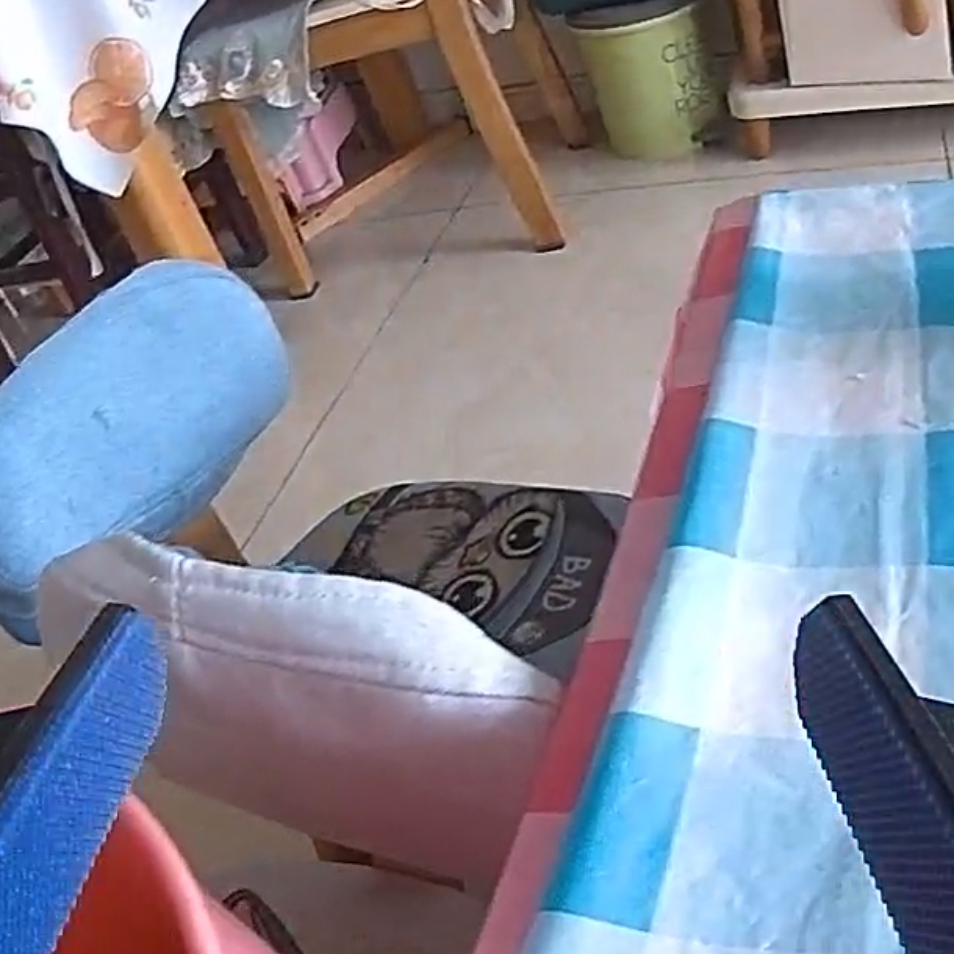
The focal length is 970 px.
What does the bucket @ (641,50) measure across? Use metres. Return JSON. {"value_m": 0.18}
